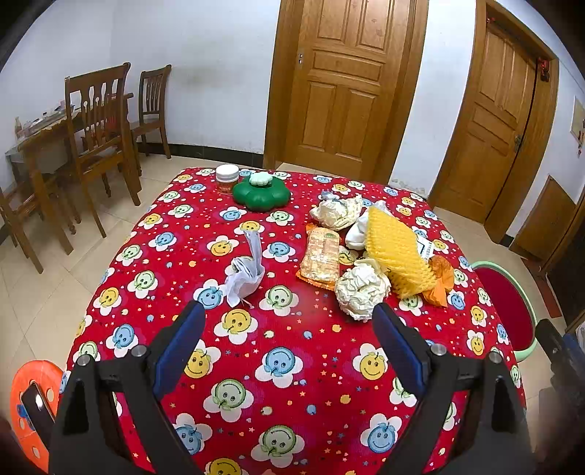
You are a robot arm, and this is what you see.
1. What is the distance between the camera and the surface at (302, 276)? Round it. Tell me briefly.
Depth: 0.24 m.
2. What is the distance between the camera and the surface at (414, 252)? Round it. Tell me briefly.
Depth: 0.24 m.
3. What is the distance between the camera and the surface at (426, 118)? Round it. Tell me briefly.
Depth: 1.14 m.
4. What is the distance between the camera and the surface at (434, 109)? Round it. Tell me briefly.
Depth: 1.08 m.
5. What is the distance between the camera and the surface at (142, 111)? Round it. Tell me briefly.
Depth: 1.51 m.
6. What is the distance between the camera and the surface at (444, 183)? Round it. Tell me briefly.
Depth: 1.38 m.
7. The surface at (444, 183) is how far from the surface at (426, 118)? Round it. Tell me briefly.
I get 0.52 m.
